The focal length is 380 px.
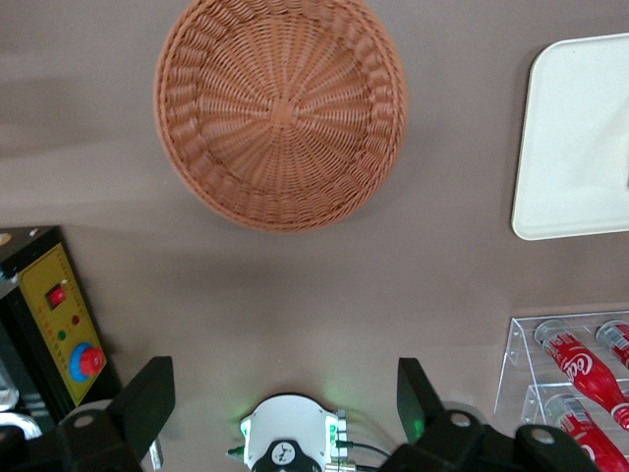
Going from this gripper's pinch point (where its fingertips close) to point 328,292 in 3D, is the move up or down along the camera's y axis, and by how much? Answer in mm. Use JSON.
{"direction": "down", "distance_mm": 30}

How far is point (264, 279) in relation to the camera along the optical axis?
603 mm

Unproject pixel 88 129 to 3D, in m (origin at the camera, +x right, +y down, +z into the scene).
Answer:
(-0.301, -0.147, 0.499)

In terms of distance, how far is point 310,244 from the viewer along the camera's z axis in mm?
577

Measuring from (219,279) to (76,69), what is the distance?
0.34 m

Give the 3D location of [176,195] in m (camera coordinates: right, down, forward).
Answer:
(-0.200, -0.065, 0.540)

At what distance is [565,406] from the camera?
0.58m

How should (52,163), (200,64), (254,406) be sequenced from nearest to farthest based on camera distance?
(200,64), (52,163), (254,406)

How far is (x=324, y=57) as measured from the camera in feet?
1.49

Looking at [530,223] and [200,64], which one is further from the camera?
[530,223]

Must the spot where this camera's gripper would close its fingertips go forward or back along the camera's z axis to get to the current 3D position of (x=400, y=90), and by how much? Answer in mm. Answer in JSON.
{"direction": "forward", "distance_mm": 264}

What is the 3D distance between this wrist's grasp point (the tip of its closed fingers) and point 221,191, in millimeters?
374

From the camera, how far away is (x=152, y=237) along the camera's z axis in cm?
56.9

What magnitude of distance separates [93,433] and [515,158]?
0.56m

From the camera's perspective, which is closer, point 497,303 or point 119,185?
point 119,185

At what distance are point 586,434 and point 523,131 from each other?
0.43 metres

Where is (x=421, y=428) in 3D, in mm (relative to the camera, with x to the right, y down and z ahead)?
(31, 57, 115)

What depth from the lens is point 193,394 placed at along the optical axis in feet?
2.33

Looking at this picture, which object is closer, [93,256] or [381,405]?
[93,256]

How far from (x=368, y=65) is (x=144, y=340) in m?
0.56

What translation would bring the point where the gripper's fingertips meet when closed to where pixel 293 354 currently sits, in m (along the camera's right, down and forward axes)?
(-0.030, 0.147, 0.507)

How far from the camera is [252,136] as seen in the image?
1.621 ft

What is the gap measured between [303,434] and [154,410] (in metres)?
0.57

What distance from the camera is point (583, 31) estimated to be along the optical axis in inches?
17.90

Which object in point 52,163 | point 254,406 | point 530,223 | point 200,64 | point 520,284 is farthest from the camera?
point 254,406

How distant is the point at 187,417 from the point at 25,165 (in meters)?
0.52

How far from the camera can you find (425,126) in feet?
1.64
